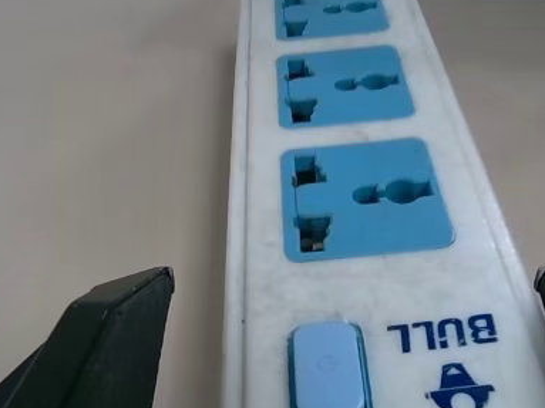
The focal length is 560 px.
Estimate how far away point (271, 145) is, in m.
0.132
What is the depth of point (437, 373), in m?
0.090
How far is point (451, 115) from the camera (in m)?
0.132
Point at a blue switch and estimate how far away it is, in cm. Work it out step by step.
Position in the image: (327, 377)
Endpoints: (289, 384), (368, 375)
Span in pixels = sqrt((368 - 289)^2 + (384 - 375)^2) = 80 px
True span: about 1.3 cm
Distance = focal length * true span / span in pixels = 560 * 1.3 / 80 = 9.1 cm
